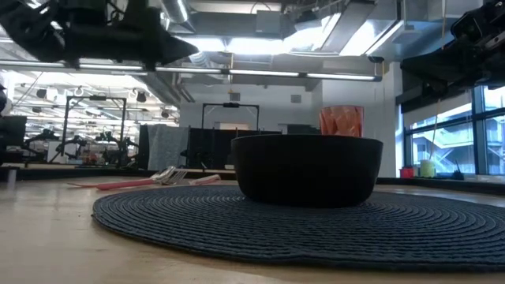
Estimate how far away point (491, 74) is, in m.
0.360
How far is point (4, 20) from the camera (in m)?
0.375
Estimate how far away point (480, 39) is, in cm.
36.4
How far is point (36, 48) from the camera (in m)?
0.388
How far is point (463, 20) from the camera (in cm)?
38.9
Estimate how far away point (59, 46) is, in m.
0.419
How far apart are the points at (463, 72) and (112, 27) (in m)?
0.532
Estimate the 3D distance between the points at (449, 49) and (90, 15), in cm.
55.4
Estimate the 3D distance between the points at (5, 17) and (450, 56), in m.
0.650
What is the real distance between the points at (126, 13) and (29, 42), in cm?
14.8
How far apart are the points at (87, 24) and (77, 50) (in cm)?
4.6
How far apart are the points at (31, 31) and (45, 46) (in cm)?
2.5
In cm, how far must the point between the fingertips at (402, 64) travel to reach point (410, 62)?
1.1
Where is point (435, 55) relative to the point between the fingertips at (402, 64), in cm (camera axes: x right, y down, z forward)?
3.6, -0.7, -2.0
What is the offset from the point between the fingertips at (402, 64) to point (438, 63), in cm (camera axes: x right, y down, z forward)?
3.9, 0.5, -2.2
